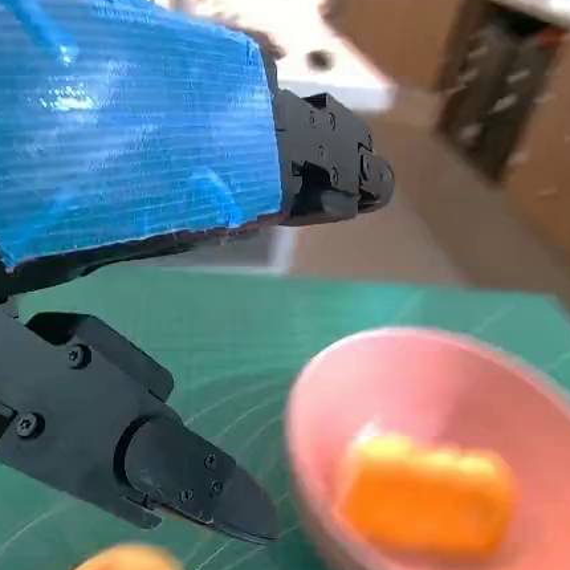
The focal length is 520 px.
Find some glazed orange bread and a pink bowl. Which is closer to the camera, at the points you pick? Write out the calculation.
Glazed orange bread: pixel (440, 501), depth ≈ 30.8 cm
Pink bowl: pixel (435, 387), depth ≈ 37.3 cm
Depths: 30.8 < 37.3
Closer: glazed orange bread
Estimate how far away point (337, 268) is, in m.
1.771
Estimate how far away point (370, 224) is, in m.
2.051
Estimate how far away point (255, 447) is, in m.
0.380
